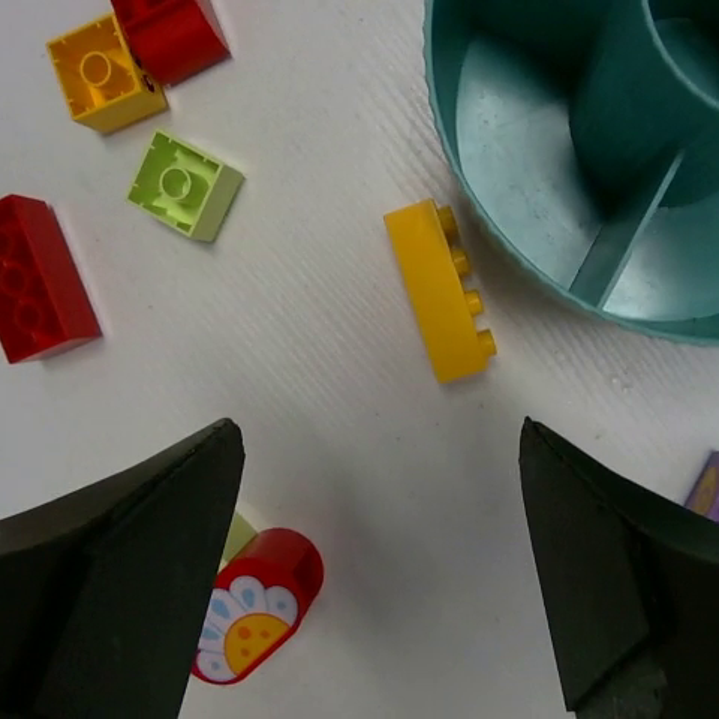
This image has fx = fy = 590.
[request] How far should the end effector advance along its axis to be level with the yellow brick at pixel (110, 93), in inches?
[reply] 5.9 inches
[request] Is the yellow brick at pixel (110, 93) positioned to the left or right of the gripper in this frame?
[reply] Left
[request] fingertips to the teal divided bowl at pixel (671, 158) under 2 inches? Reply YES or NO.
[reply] NO
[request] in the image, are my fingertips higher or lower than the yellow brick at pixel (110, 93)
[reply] Lower
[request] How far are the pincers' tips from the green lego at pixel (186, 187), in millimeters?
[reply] 142 millimeters
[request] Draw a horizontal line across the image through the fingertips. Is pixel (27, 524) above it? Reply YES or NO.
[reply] NO
